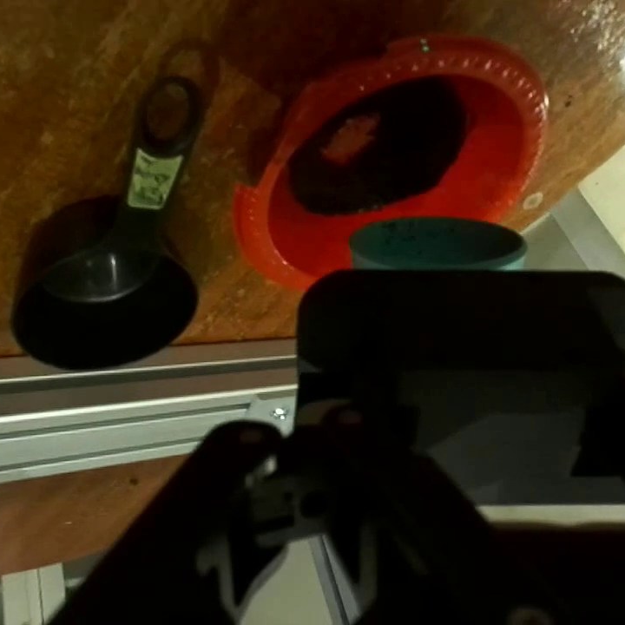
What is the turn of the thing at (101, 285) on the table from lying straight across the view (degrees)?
70
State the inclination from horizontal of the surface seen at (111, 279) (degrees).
9
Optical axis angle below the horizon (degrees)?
31
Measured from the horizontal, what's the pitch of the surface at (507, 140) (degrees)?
65
